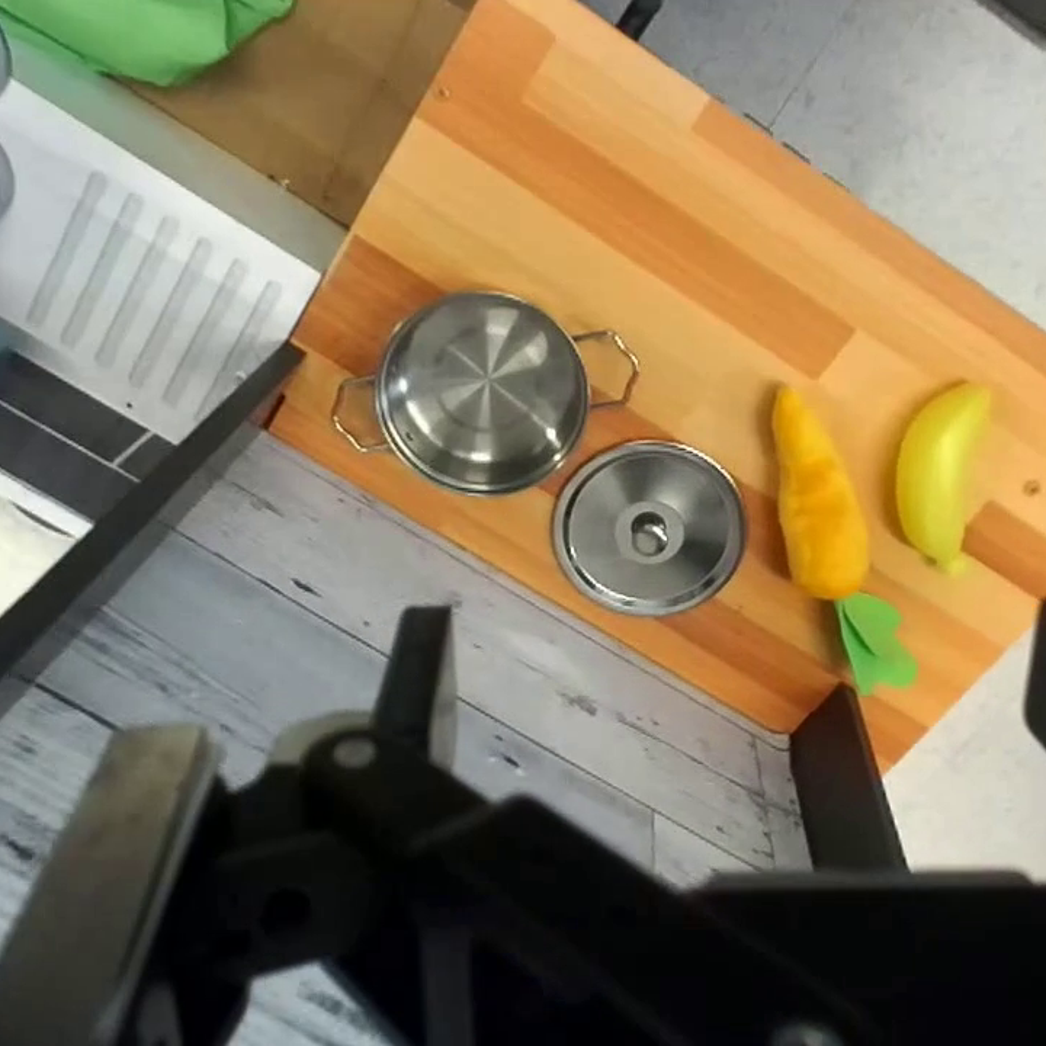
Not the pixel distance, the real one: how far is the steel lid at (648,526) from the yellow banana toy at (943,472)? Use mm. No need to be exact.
143 millimeters
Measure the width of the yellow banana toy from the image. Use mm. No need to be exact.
38 millimeters
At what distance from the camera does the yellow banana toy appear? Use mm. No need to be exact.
498 millimeters
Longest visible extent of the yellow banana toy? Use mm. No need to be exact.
85 millimeters
